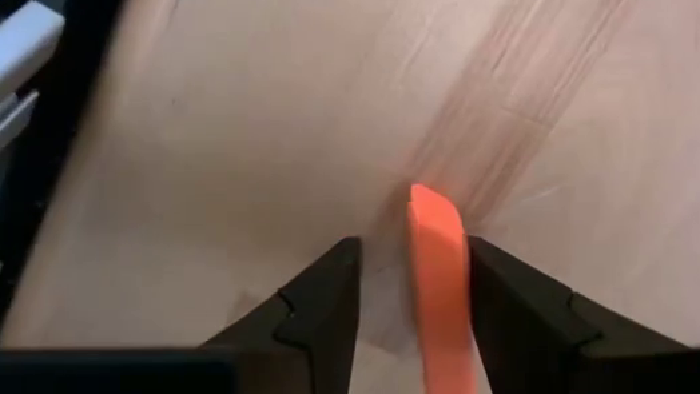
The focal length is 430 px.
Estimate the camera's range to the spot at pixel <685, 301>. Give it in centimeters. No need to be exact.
approximately 11 cm

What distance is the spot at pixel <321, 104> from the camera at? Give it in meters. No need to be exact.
approximately 0.10 m

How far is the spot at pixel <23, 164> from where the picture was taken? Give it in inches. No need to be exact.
approximately 4 in

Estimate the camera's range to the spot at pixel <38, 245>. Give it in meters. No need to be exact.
approximately 0.11 m

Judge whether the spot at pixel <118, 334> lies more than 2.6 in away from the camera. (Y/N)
Y

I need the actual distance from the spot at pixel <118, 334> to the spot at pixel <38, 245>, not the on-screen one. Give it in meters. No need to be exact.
approximately 0.03 m

